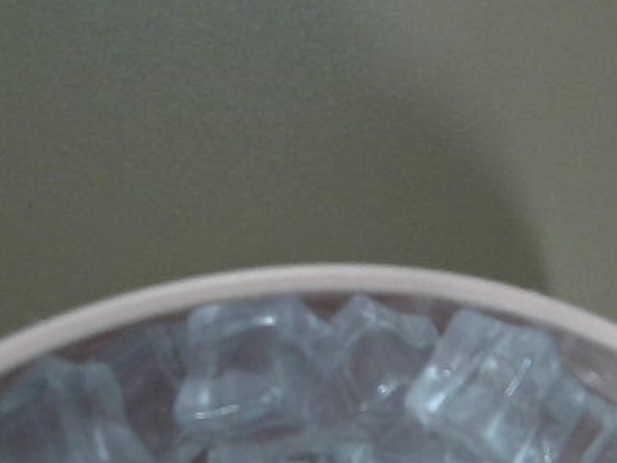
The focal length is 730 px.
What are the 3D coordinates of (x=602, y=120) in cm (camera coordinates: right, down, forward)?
(8.1, -3.1, 20.0)

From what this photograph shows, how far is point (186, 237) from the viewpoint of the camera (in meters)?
0.19

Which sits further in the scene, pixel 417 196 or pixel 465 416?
pixel 417 196

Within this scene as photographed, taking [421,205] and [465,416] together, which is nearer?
[465,416]

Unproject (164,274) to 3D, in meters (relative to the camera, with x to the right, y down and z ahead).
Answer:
(-0.038, 0.011, 0.192)

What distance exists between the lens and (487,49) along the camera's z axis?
0.20 m

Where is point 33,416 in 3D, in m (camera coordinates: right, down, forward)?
(-0.056, 0.038, 0.150)

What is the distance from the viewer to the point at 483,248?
0.20 metres

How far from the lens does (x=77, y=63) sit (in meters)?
0.18

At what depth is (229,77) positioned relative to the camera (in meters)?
0.19

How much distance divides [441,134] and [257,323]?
7.5 cm

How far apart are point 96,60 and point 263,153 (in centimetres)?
4.6

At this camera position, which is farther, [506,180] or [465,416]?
[506,180]

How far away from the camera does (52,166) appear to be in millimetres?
187

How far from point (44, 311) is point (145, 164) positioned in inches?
1.81

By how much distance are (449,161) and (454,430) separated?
76mm

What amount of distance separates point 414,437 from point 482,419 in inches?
0.59

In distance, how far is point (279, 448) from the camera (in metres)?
0.16

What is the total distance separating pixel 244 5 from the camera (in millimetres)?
188

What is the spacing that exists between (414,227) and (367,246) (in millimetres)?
14

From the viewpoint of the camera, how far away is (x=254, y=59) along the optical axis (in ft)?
0.62
